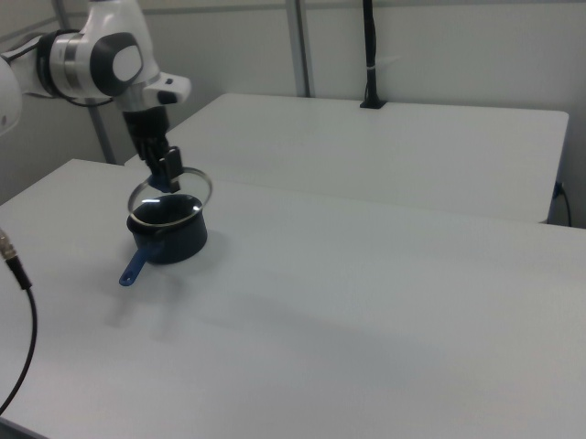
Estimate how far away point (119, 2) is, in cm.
85.8
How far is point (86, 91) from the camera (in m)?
0.842
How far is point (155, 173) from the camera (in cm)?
109.4
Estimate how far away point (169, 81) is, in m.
0.957
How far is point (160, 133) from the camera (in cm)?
99.2
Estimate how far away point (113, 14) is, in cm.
85.2
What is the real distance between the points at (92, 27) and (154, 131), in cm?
20.7
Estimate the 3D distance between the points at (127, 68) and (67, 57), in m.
0.086
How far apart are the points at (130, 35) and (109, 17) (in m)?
0.040
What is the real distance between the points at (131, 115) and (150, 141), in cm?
6.4
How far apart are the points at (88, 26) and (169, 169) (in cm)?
27.6
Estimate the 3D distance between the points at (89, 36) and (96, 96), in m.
0.088
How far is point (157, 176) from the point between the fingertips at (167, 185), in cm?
3.0
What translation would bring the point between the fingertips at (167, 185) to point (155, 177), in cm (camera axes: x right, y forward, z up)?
-2.5, 0.8, 1.5
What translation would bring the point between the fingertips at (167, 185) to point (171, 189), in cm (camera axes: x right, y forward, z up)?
1.6, -3.1, -1.1
